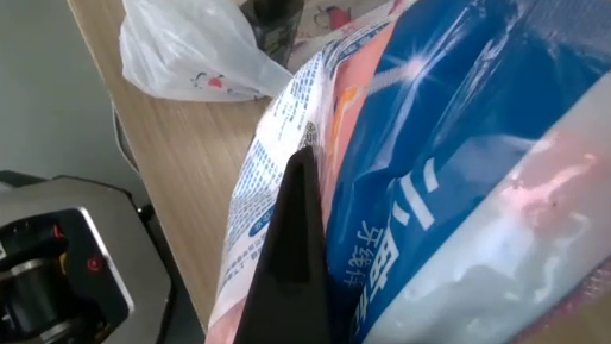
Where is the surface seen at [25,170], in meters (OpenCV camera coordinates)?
(-0.729, -0.003, 0.983)

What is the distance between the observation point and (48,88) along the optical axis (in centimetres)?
107.9

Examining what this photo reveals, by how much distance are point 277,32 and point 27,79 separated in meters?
1.04

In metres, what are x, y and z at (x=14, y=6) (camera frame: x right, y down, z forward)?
(-0.875, -0.498, 1.150)

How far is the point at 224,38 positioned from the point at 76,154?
34.74 inches

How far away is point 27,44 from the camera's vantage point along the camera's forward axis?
111.5cm

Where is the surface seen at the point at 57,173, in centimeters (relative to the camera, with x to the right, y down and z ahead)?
(-65.7, 0.3, 100.4)

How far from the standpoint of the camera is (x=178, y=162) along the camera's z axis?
0.39 meters

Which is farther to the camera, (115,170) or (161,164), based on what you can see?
(115,170)

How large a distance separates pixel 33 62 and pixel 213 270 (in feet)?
3.59

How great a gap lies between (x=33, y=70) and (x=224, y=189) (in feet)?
3.39

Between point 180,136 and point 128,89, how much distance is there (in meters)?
0.07

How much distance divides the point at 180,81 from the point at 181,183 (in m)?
0.10

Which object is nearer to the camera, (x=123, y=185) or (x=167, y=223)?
(x=167, y=223)

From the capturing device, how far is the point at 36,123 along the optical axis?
1.03m

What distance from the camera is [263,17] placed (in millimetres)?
355

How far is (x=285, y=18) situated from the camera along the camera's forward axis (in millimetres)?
364

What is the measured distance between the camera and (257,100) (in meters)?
0.43

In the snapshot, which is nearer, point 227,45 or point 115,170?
point 227,45

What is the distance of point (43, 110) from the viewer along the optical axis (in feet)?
3.45

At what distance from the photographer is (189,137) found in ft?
1.31
